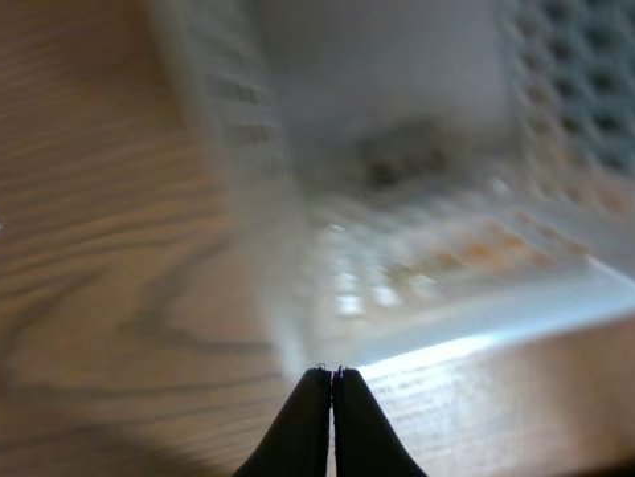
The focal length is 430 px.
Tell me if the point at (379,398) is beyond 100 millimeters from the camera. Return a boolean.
True

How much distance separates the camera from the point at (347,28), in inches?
7.2 inches

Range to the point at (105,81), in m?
0.187 meters

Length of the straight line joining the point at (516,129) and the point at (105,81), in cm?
18.3 centimeters

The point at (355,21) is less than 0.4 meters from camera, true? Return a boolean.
True

